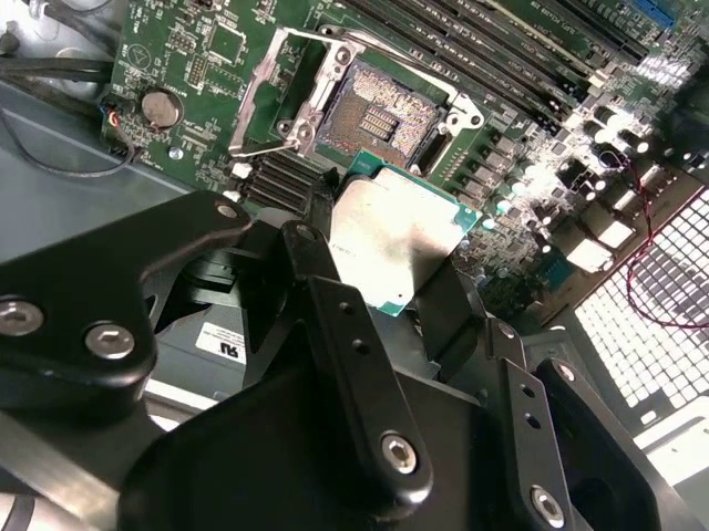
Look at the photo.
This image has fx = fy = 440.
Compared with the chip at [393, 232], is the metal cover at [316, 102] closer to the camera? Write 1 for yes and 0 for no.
0

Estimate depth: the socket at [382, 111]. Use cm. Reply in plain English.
The socket at [382, 111] is at a depth of 25 cm.

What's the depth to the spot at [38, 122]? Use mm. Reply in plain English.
From the viewpoint of this photo, the spot at [38, 122] is 250 mm away.

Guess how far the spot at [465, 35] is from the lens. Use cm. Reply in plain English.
The spot at [465, 35] is at a depth of 22 cm.

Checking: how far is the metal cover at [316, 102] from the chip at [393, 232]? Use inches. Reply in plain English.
The direct distance between the metal cover at [316, 102] and the chip at [393, 232] works out to 5 in.

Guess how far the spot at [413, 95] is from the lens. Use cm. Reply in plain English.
Measured from the camera, the spot at [413, 95] is 24 cm away.

